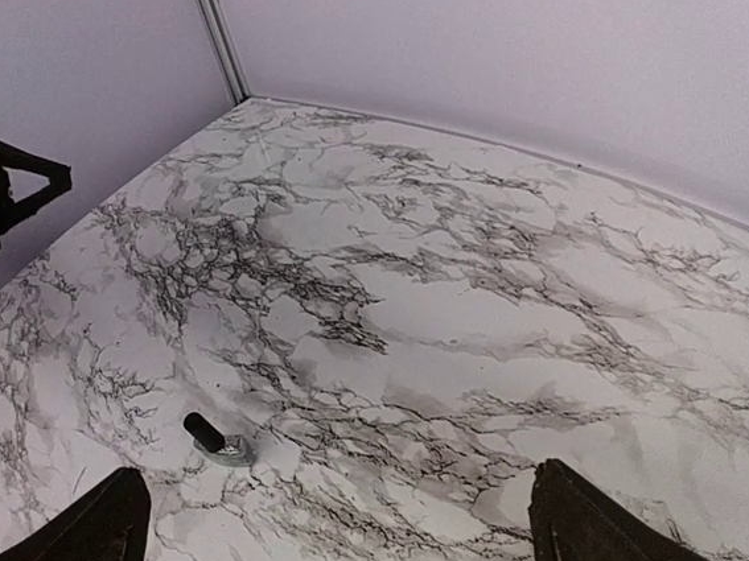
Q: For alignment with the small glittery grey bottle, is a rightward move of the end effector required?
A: No.
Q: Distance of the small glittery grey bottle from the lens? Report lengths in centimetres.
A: The camera sees the small glittery grey bottle at a depth of 28.4 cm.
